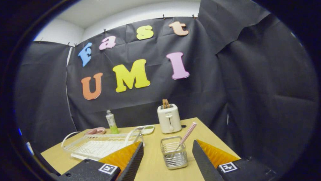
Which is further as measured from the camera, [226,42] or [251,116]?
[226,42]

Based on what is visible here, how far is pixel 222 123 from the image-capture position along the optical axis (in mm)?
824

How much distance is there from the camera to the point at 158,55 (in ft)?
3.049

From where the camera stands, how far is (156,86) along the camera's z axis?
2.953ft

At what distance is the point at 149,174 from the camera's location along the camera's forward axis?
201mm

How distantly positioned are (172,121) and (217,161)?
503 millimetres

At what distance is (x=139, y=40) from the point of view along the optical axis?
3.109ft

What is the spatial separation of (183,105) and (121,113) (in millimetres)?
574

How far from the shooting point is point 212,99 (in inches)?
33.46

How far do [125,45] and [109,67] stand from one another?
319 mm

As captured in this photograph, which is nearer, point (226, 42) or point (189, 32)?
point (226, 42)

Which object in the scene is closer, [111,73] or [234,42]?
[234,42]

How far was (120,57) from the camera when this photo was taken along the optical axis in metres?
0.938

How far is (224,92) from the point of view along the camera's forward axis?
0.827 m

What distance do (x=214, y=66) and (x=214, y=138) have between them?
763mm

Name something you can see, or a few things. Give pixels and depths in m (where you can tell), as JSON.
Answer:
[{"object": "green bottle", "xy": [111, 122], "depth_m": 0.649}, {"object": "spoon", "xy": [186, 135]}, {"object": "pink dish", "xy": [96, 131], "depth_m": 0.714}, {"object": "cream toaster", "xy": [169, 118], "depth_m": 0.555}, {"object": "small wire basket", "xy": [174, 155]}, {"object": "white wire dish rack", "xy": [98, 144]}]

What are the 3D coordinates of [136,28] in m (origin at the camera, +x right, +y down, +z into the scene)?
(-0.297, -0.855, 0.964)

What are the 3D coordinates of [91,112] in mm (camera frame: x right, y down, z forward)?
(-753, 237, 893)
